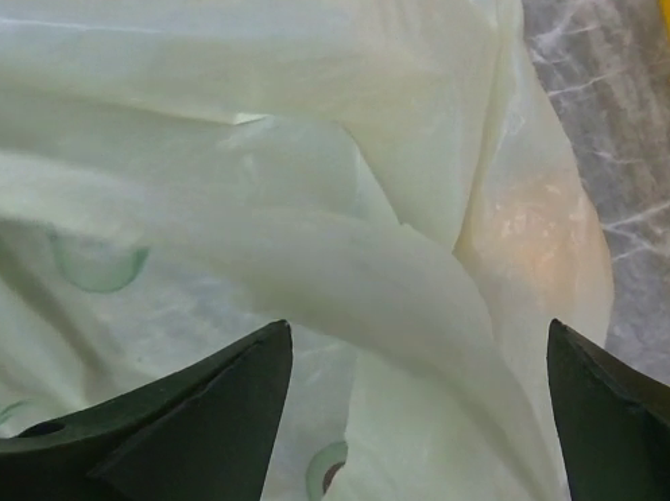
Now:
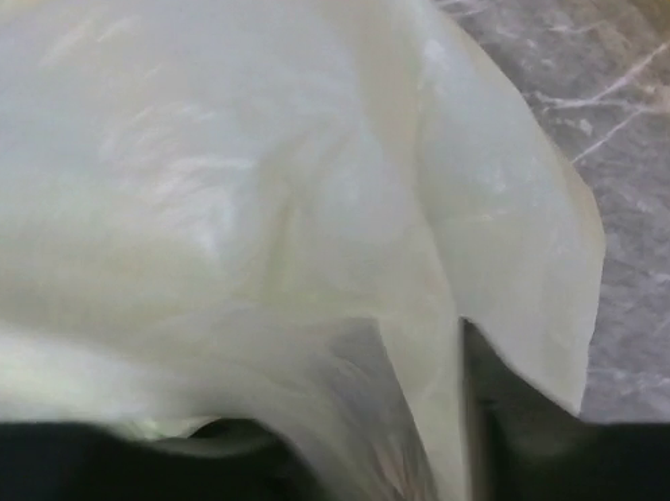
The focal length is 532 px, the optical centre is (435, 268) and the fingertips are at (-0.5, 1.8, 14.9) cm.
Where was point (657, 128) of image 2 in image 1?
[653, 266]
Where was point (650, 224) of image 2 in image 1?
[618, 347]
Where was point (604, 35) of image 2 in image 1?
[638, 172]
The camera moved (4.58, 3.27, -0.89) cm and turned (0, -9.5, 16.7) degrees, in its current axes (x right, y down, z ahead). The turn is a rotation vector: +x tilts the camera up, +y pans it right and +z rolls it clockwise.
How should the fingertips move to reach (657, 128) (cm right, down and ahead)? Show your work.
In image 1: (653, 266)
Lens distortion: small
Corrected for the turn = (653, 266) rotated by (0, 9.5, -16.7) degrees = (752, 184)
Disparity in x = 752 − 657 = 95 px
Pixels from centre = 752 − 435 = 317 px
Depth = (focal length × move right − pixels from centre × move ahead) ÷ disparity = (532 × 4.58 − 317 × (-0.89)) ÷ 95 = (2436.56 − (-282.13)) ÷ 95 = 2718.69 ÷ 95 = 28.6 cm
Right of the camera = (x − centre x) × depth ÷ focal length = (657 − 435) × 28.6 ÷ 532 = 11.9 cm
Down from the camera = (y − centre y) × depth ÷ focal length = (128 − 268) × 28.6 ÷ 532 = -7.5 cm
From the fingertips = (right, down, depth) − fingertips = (11.9, -7.5, 28.6) − (-0.5, 1.8, 14.9) = (12.4, -9.3, 13.7) cm
Is that point where the fingertips would close? no
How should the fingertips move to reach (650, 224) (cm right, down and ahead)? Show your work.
In image 1: (618, 347)
Lens distortion: small
Corrected for the turn = (618, 347) rotated by (0, 9.5, -16.7) degrees = (739, 279)
Disparity in x = 739 − 650 = 89 px
Pixels from centre = 739 − 435 = 304 px
Depth = (focal length × move right − pixels from centre × move ahead) ÷ disparity = (532 × 4.58 − 304 × (-0.89)) ÷ 89 = (2436.56 − (-270.56)) ÷ 89 = 2707.12 ÷ 89 = 30.4 cm
Right of the camera = (x − centre x) × depth ÷ focal length = (650 − 435) × 30.4 ÷ 532 = 12.3 cm
Down from the camera = (y − centre y) × depth ÷ focal length = (224 − 268) × 30.4 ÷ 532 = -2.5 cm
From the fingertips = (right, down, depth) − fingertips = (12.3, -2.5, 30.4) − (-0.5, 1.8, 14.9) = (12.8, -4.3, 15.5) cm
Is that point where the fingertips would close? no
